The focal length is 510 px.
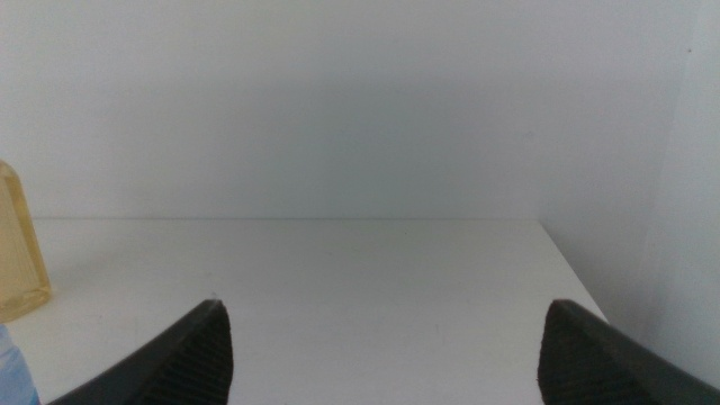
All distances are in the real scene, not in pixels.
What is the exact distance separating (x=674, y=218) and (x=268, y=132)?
495mm

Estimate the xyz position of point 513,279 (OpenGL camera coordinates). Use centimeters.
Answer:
(16.7, -7.7, -52.9)

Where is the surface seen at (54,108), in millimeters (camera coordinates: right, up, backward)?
(-365, 118, -627)

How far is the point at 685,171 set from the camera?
57.9 cm

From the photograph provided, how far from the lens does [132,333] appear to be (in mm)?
446

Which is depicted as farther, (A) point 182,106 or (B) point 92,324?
(A) point 182,106

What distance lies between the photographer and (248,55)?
1.939ft

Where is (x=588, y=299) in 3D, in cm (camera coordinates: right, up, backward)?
(22.9, -9.2, -49.5)

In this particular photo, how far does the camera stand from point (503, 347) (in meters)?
0.43

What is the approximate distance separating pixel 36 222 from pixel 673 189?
2.607ft

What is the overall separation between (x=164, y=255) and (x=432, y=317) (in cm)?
31.3

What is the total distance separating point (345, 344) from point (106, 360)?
0.635 ft

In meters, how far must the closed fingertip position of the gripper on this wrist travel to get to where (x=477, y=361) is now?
0.32

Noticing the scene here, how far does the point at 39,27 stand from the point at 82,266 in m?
0.28

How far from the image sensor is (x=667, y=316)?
0.61 metres

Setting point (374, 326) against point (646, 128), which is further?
point (646, 128)

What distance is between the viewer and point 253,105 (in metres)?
0.61

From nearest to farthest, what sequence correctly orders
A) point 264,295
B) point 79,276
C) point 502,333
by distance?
1. point 502,333
2. point 264,295
3. point 79,276

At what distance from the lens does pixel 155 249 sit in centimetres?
59.6

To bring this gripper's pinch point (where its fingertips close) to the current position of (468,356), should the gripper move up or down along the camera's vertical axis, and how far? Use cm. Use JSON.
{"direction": "down", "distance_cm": 9.1}

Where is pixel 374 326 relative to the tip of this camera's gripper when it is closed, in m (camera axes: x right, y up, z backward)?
(0.012, -0.076, -0.333)

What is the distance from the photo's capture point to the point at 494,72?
58.7 cm

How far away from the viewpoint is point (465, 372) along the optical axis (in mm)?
397

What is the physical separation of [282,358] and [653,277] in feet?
1.63

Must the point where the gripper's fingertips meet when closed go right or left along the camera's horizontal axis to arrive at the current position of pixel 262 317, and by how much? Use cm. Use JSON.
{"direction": "left", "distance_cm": 8.9}

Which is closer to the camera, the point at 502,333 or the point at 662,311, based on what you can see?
the point at 502,333

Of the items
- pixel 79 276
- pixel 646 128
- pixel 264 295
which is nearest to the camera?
pixel 264 295
